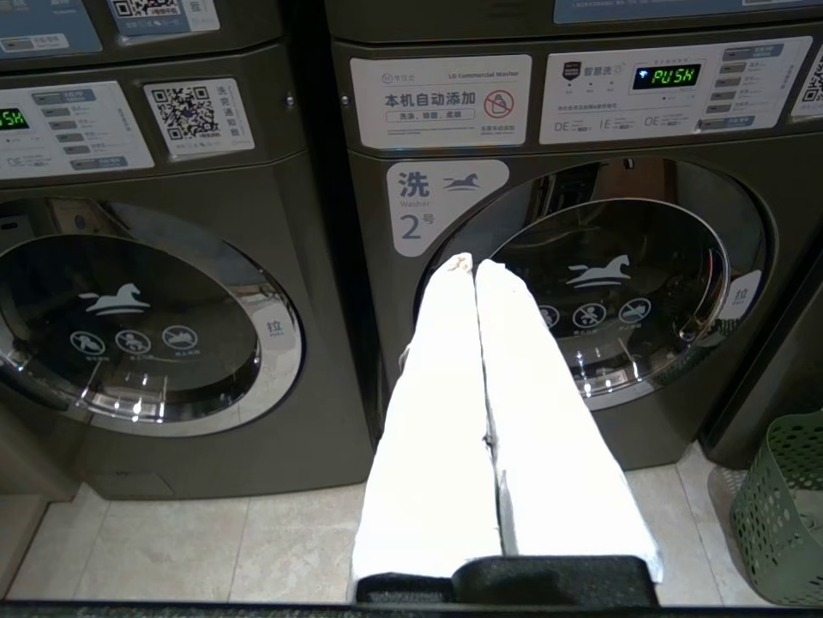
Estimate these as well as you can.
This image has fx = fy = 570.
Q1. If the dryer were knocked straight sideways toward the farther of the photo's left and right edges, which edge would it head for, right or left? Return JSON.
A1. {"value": "left"}

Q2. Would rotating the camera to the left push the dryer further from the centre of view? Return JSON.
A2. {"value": "yes"}

